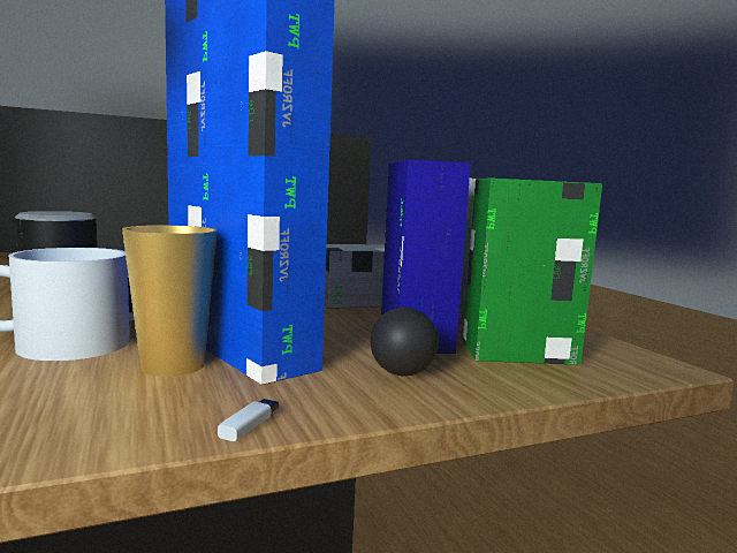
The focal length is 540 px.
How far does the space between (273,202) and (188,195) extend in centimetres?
13.8

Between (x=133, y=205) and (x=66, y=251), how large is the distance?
1.952ft

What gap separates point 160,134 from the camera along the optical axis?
1.059 metres

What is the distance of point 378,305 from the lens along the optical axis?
2.268 feet

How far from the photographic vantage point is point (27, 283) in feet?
1.420

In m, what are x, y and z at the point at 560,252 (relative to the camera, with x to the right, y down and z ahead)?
(0.171, -0.021, 0.477)

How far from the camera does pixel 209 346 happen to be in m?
0.480

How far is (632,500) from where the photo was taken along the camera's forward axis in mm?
1762

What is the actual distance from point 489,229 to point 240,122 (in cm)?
22.8

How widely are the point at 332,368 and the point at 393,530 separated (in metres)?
1.280

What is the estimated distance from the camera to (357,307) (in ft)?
2.240

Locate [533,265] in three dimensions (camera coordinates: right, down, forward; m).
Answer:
(0.148, -0.010, 0.479)

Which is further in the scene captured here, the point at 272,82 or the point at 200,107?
the point at 200,107

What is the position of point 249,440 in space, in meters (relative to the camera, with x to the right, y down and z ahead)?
(-0.072, 0.099, 0.324)

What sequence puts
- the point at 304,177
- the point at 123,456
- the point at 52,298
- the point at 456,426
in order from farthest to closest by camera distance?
1. the point at 52,298
2. the point at 304,177
3. the point at 456,426
4. the point at 123,456

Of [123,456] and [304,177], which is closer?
[123,456]

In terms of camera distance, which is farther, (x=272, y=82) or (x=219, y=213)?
(x=219, y=213)

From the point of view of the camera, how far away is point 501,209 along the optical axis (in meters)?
0.470

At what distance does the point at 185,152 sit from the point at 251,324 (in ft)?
0.596

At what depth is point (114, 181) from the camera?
104.2cm

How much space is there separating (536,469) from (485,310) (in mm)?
1666

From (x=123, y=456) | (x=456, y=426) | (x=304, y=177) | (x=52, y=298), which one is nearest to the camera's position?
(x=123, y=456)

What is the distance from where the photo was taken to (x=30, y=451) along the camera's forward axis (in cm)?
30.0
